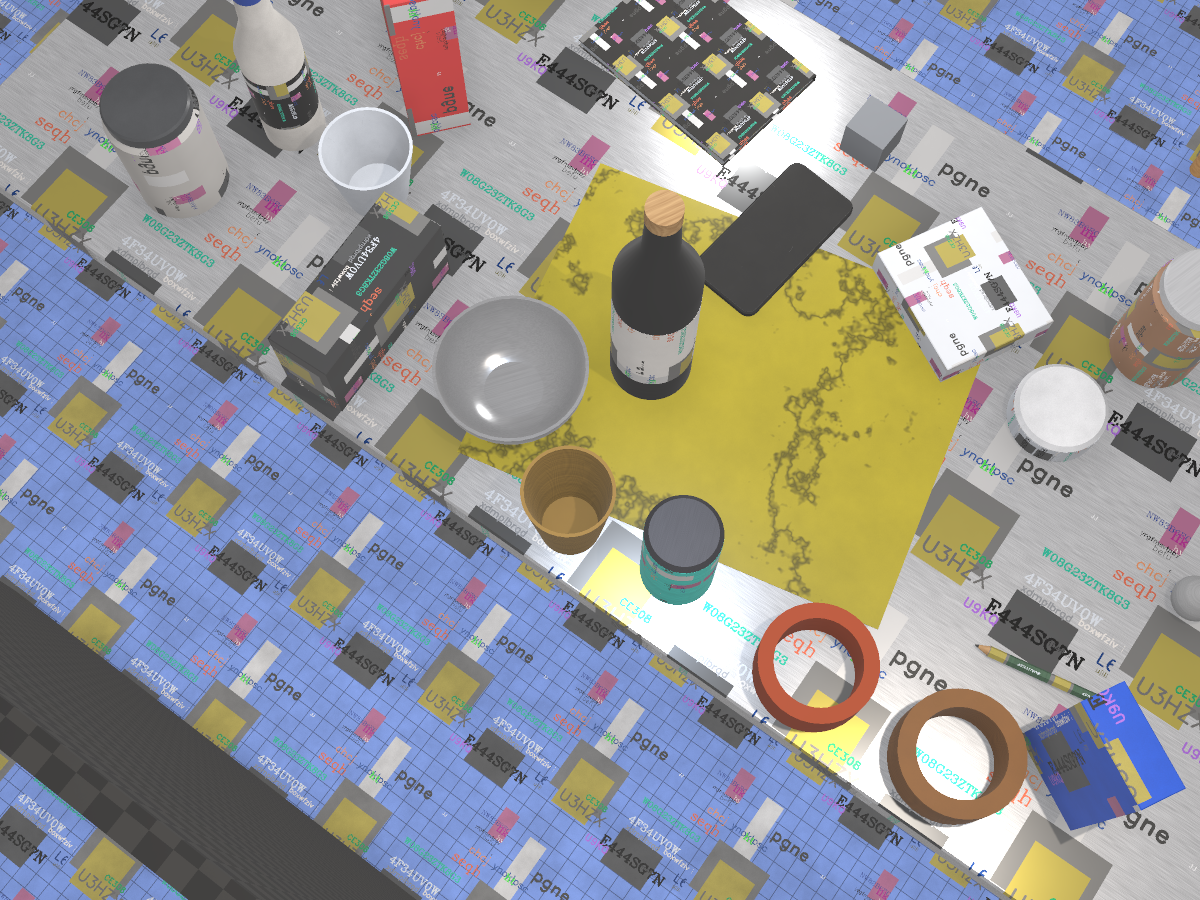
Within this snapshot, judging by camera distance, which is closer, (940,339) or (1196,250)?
(1196,250)

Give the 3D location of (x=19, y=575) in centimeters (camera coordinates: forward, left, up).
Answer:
(217.7, 83.8, -18.1)

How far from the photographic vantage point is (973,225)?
141.5 cm

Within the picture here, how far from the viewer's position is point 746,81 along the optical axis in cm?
149.0

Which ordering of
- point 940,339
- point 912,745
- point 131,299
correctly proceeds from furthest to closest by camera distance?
point 131,299, point 940,339, point 912,745

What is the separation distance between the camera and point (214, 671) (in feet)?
6.997

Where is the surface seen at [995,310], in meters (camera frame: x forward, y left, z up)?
(1.386, -0.363, 0.128)

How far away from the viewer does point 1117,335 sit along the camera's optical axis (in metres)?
1.381

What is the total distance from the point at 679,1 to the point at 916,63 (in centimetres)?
105.1

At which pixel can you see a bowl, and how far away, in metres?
(510, 369), 1.396 metres

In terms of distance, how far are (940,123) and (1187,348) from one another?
13.54 inches

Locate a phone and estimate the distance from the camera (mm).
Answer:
(773, 238), 1436 mm

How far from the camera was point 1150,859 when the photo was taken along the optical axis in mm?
1260

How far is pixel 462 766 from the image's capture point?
209.1 cm

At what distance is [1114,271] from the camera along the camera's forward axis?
1.435 meters

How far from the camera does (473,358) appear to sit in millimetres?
1390

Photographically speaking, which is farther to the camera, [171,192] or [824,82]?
[824,82]

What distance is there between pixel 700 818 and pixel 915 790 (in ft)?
2.877

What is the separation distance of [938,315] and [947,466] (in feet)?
0.457
